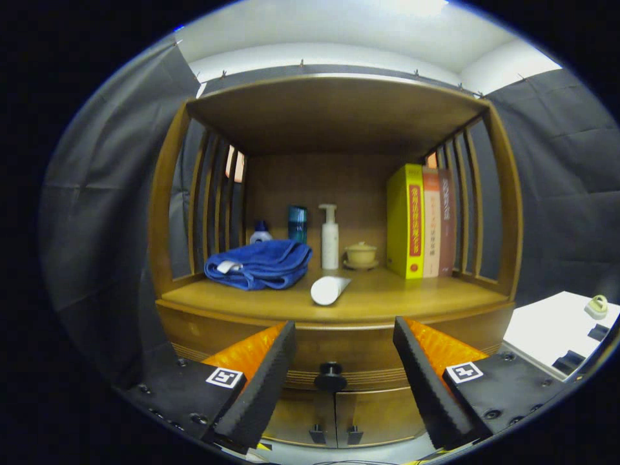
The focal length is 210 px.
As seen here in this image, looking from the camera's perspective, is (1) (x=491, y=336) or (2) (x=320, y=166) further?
(2) (x=320, y=166)

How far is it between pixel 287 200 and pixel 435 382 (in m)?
0.66

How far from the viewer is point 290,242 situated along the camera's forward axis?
46.3cm

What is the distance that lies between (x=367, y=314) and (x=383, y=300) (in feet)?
0.21

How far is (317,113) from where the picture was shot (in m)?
0.40

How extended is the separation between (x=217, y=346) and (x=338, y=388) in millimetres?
184

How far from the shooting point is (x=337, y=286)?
0.983 feet

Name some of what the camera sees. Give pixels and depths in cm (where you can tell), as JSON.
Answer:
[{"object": "white table", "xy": [558, 329]}, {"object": "folded blue towel", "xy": [260, 263], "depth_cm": 38.7}, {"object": "teal can", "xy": [297, 223], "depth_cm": 61.6}, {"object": "white tube", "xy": [327, 289], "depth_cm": 29.6}, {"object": "small blue-capped bottle", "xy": [260, 232], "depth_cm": 65.0}, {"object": "small lidded cup", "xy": [360, 254], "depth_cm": 54.6}]

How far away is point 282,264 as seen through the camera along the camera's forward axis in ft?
1.29

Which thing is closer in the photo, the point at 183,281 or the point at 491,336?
the point at 491,336

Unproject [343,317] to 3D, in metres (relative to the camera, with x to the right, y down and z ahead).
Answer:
(0.039, 0.123, 0.245)

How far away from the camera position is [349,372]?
224 millimetres

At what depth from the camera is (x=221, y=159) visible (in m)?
0.50

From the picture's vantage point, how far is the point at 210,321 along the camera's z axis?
0.25 metres

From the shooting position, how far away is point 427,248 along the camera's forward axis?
0.42 metres

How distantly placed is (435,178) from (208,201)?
0.54 meters

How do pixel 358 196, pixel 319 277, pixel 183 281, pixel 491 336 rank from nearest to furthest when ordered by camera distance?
pixel 491 336, pixel 183 281, pixel 319 277, pixel 358 196

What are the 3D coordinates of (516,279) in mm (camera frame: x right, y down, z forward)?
(319, 82, 204)
